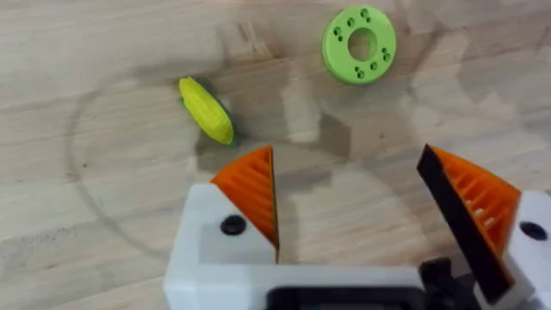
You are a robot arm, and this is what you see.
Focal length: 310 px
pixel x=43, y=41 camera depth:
30.3 centimeters
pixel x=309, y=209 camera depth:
35.3 centimeters
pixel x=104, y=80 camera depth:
31.4 centimeters
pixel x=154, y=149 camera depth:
32.3 centimeters
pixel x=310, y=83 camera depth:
35.1 centimeters
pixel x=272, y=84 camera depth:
34.3 centimeters
